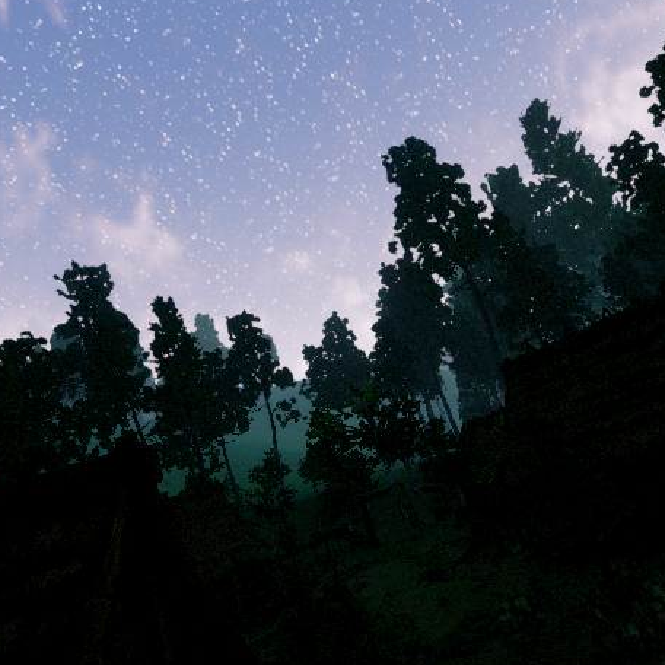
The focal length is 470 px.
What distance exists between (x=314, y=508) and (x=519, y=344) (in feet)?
121

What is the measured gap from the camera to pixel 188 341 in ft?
223

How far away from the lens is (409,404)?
4772 centimetres

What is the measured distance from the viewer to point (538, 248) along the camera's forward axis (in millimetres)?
76366

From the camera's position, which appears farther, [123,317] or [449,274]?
[123,317]

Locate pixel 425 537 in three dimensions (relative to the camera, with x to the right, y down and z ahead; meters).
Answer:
(6.38, 14.07, 31.86)

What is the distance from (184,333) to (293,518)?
31.7 meters

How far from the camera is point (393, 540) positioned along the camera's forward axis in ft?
117

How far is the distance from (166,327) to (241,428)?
18.1 meters

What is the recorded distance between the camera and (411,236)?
76.7 metres

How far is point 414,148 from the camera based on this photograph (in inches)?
3116

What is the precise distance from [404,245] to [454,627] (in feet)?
222

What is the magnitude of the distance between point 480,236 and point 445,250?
8.48 metres

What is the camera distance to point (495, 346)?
72.4 metres

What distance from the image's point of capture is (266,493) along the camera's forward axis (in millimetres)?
44711

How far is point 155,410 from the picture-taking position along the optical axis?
64102mm

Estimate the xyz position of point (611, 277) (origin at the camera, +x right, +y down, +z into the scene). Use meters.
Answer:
(43.48, -8.55, 70.55)

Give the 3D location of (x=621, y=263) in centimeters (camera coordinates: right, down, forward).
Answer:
(4499, -1081, 7034)

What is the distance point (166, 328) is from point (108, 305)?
485 inches
